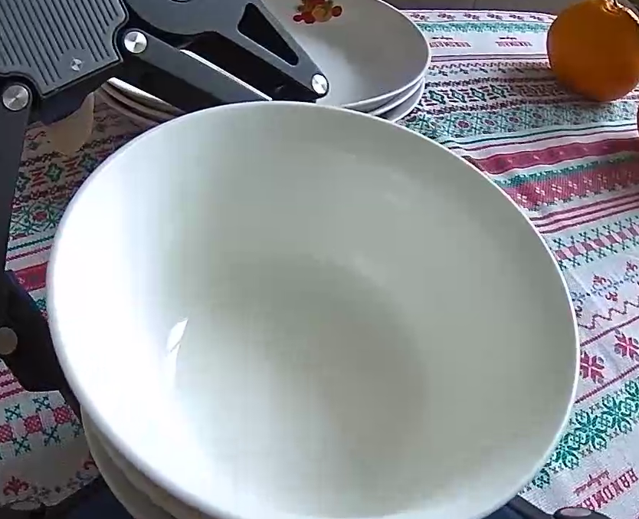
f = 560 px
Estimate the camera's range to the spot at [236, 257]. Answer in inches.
5.7 inches
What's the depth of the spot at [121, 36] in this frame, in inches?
6.0 inches
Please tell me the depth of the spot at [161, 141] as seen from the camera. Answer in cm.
12.4 centimetres
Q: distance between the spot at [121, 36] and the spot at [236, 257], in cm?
7.6 centimetres
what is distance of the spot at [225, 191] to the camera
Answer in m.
0.140 metres
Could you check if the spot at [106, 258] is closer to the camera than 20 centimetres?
yes
